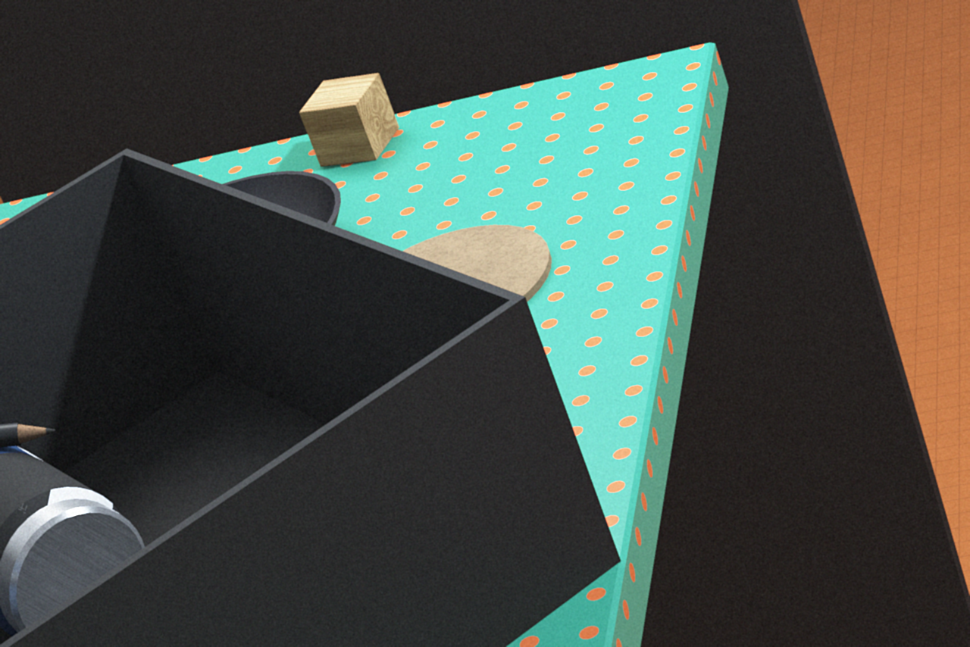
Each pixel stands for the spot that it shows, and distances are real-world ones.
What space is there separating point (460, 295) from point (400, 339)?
7.1cm

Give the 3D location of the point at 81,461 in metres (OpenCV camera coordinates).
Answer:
(-0.182, 0.062, 1.230)

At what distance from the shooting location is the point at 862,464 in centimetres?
177.6

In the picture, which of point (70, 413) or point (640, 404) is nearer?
point (640, 404)

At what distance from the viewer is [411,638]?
98.3 centimetres

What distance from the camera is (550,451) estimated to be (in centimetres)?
100.1

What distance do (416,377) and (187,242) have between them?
274mm

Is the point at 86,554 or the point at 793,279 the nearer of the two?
the point at 86,554

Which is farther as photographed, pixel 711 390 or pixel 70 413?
pixel 711 390

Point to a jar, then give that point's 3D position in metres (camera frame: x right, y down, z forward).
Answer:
(52,538), at (-0.168, 0.083, 1.062)

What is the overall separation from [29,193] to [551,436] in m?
0.834

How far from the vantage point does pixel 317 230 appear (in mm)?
1083

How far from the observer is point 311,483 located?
0.942 m

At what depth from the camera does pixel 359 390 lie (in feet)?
3.732

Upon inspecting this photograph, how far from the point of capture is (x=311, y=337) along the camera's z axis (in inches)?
45.19

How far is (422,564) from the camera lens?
0.978 m

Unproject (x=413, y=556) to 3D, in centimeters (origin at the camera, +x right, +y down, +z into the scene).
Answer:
(-2.6, 8.3, 97.5)

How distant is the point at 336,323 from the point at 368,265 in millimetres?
63
